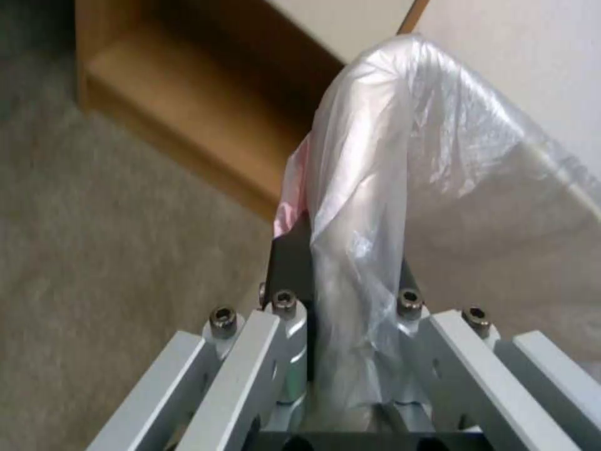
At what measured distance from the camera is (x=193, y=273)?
49.3cm

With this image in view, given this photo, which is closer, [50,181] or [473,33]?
[50,181]

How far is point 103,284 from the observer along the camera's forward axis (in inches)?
16.75

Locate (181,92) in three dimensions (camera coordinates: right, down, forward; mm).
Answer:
(-221, -184, 564)

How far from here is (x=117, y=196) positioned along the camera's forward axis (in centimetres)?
48.7

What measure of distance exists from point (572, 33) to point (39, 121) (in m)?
0.980

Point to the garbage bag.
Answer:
[400,156]

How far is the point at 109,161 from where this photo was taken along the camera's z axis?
504 mm

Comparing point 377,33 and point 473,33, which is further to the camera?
point 473,33

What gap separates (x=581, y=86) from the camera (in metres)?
0.672

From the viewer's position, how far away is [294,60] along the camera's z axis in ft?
2.380

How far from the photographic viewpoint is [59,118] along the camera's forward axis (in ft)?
1.599

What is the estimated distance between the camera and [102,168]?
494mm

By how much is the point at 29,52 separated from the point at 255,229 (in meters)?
0.432

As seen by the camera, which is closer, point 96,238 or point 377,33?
point 377,33

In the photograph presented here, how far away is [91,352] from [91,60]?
344 millimetres

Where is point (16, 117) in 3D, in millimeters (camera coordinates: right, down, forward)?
(-424, -121, 454)

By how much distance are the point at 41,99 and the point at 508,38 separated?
0.878 metres
